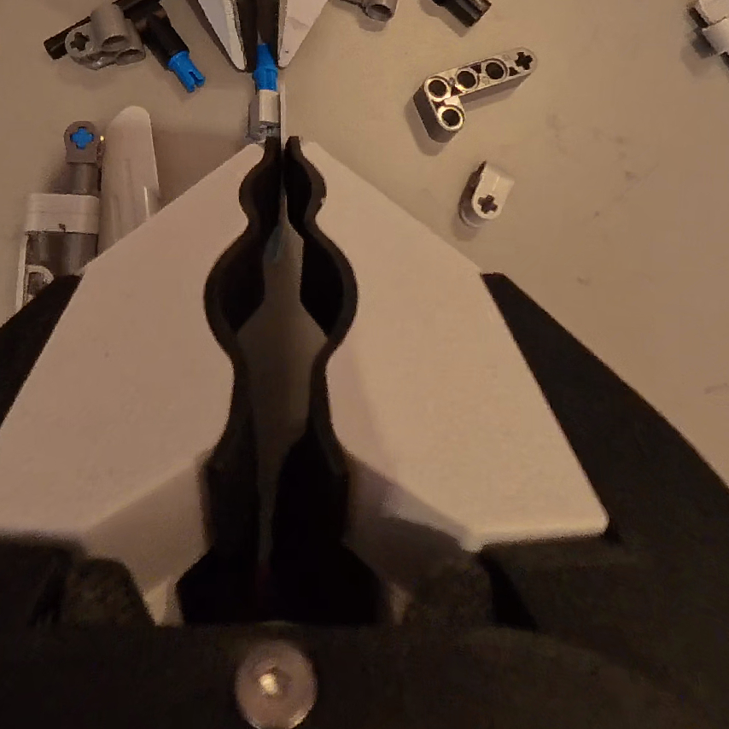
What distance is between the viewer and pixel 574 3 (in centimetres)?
17.8

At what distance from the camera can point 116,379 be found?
0.256 ft

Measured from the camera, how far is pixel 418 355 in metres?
0.085

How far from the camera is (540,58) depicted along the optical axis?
0.573 ft

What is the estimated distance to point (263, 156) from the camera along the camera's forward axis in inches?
4.59

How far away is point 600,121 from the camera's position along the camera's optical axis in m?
0.178

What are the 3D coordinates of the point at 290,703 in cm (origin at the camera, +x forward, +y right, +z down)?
(6.0, -0.6, 2.5)

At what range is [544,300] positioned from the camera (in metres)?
0.172

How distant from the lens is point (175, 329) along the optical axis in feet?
0.277

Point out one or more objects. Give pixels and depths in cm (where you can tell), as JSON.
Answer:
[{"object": "short grey plastic sleeve", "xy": [266, 111], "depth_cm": 15.0}, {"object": "grey table", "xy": [624, 359]}]

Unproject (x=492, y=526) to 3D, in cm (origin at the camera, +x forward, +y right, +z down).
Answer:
(7.1, 1.1, 1.4)
